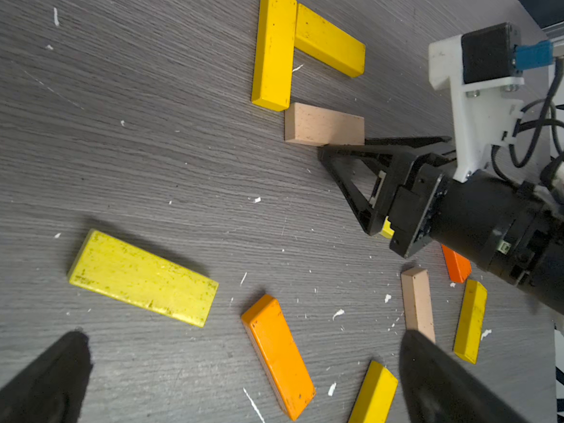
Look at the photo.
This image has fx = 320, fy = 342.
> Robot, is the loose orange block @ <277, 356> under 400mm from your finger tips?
yep
